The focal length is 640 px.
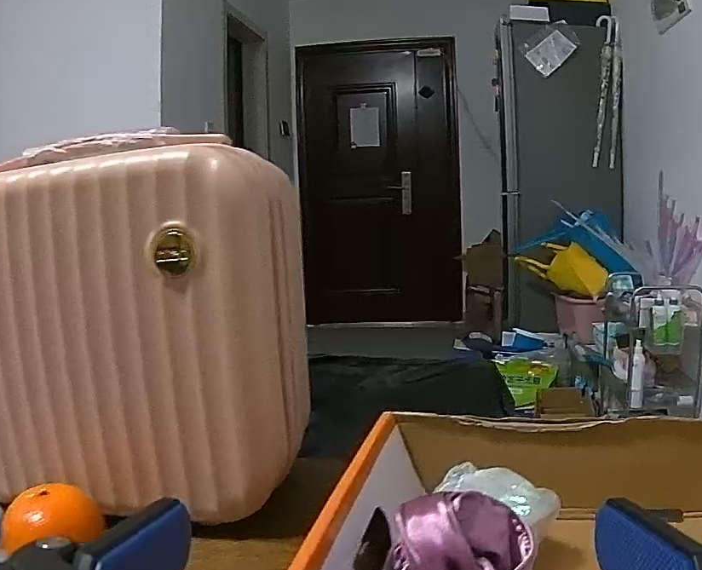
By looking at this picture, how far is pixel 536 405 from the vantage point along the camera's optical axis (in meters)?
2.169

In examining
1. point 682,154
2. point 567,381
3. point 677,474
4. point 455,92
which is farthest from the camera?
point 455,92

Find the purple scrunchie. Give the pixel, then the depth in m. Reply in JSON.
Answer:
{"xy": [467, 567], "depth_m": 0.243}

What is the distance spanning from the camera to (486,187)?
4.565 meters

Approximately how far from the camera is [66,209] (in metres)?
0.348

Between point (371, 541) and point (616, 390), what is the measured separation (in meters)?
1.910

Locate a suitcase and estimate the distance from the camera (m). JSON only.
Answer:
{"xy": [92, 333], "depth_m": 0.357}

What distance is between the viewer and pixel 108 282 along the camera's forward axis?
0.351 metres

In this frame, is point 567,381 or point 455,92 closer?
point 567,381

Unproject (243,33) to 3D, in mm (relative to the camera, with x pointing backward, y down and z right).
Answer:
(-3673, -1548, -672)

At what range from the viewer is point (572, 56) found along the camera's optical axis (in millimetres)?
2698

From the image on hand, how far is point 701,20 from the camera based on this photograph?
1.653 m

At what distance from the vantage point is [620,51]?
2622 millimetres

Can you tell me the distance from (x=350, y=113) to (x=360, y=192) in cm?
60.2

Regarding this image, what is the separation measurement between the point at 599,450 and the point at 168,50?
268.3 centimetres

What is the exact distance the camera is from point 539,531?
29.2 cm

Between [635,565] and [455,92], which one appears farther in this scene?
[455,92]

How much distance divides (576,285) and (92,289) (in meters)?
2.341

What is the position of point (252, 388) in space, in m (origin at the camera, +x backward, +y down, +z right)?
(-0.359, 0.058, -0.057)
